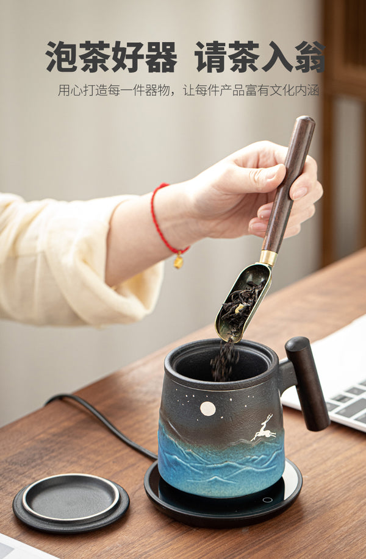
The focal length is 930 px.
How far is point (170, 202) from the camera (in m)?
0.858
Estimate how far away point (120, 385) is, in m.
0.794
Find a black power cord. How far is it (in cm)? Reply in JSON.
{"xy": [105, 423], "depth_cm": 72.2}
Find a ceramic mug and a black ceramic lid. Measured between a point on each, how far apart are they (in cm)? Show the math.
Ceramic mug: pixel (232, 417), depth ≈ 58.5 cm
Black ceramic lid: pixel (70, 503), depth ≈ 62.4 cm
Offset in the image plane ≈ 12.4 cm
Depth offset = 62.4 - 58.5 = 3.9 cm
Total distance = √(offset in the image plane² + depth offset²) = √(12.4² + 3.9²) = 13.0 cm
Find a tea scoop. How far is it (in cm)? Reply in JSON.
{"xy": [271, 244], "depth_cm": 68.1}
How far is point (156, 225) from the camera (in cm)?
87.3
